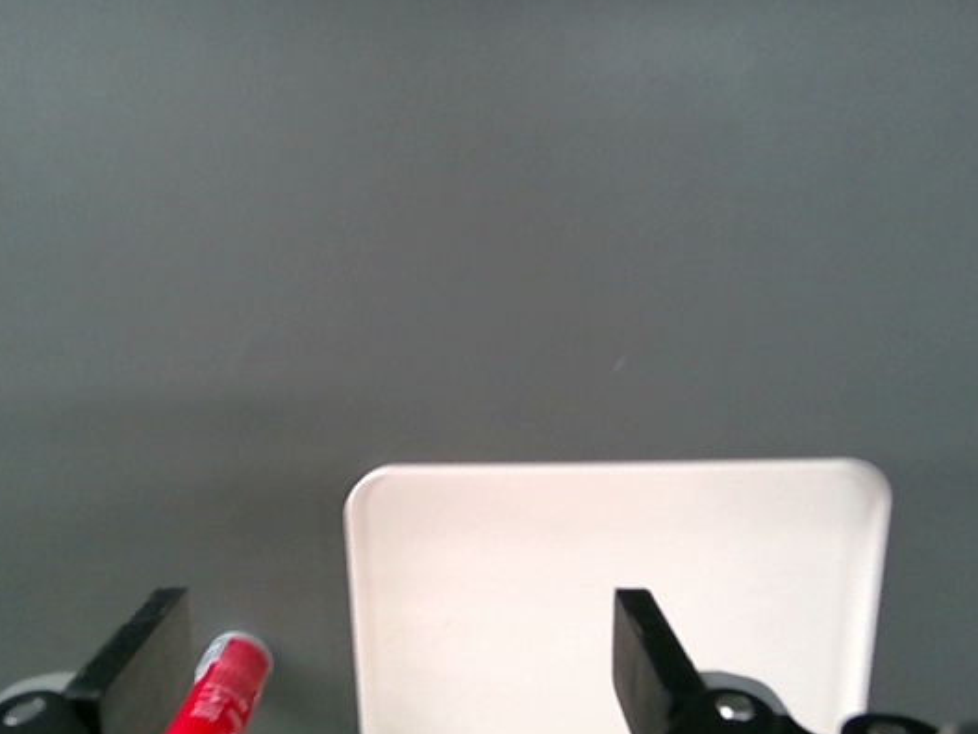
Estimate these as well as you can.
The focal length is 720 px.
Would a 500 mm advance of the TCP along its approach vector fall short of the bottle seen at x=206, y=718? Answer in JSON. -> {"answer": false}
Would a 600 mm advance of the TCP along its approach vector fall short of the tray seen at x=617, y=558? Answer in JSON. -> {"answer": false}
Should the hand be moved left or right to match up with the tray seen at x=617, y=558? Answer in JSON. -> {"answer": "right"}
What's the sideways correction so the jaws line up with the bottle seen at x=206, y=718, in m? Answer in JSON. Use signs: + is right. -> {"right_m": -0.145}
